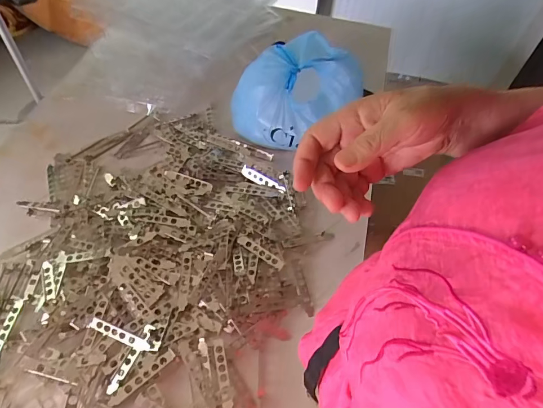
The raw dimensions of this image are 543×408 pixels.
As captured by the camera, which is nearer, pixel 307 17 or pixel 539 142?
pixel 539 142

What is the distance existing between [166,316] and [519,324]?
60.3cm

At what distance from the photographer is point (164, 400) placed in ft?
2.04

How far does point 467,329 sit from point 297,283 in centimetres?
54.7

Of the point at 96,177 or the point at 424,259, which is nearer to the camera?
the point at 424,259

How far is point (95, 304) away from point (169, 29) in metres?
0.72

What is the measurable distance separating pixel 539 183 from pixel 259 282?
22.40 inches

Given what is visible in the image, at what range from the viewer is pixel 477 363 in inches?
8.49

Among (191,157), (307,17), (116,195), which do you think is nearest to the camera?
(116,195)

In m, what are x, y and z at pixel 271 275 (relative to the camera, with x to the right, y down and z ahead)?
(-0.001, 0.146, 0.777)

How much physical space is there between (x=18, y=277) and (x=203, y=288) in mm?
356

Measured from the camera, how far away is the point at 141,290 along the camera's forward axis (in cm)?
71.0

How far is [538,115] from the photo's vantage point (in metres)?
0.33

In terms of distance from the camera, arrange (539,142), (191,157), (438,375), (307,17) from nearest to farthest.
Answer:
(438,375) → (539,142) → (191,157) → (307,17)

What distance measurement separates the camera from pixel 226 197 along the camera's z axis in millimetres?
878

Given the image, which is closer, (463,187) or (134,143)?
(463,187)

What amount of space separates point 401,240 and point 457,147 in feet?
0.42

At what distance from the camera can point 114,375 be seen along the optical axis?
2.097ft

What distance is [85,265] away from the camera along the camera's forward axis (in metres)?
0.74

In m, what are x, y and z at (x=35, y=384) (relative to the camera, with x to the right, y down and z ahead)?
(-0.394, 0.301, 0.632)

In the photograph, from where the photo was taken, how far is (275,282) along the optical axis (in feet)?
2.52

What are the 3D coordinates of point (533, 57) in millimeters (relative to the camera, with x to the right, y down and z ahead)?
(1324, -741, 1910)

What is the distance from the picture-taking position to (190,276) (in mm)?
744
